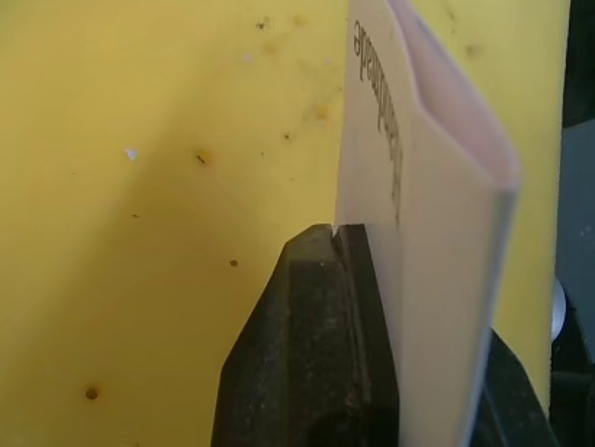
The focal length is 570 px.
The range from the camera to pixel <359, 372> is 61 mm.
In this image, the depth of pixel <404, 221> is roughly 60 mm.
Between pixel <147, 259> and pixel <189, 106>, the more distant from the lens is pixel <189, 106>.
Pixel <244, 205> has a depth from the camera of 142 mm.
